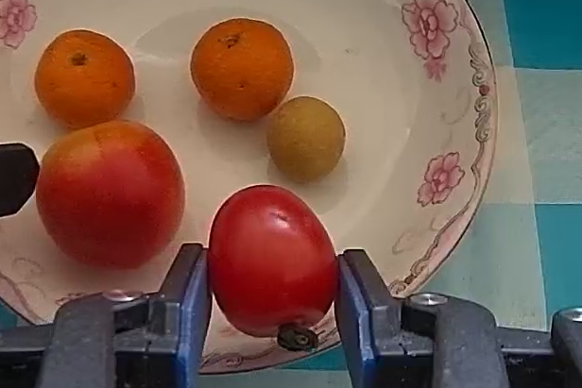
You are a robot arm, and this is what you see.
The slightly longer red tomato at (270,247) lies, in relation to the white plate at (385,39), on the left side of it in the image.
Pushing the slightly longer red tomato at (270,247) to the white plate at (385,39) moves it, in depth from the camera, farther
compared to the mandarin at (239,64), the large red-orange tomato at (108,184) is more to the left in this shot.
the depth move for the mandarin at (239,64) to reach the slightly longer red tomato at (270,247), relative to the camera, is closer
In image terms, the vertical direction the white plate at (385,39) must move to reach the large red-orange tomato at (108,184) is down.
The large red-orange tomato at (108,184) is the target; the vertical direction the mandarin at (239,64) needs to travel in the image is down.
